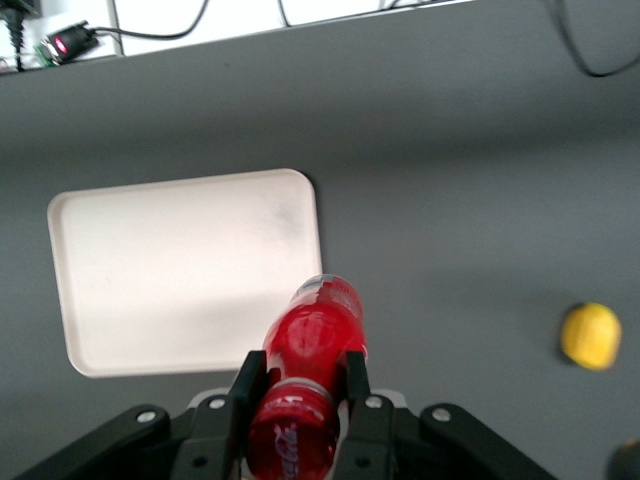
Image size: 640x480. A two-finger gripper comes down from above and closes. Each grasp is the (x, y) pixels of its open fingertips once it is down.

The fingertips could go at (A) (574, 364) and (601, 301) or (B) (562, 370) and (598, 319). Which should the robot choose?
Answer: A

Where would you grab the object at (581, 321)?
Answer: [[563, 358], [607, 305]]

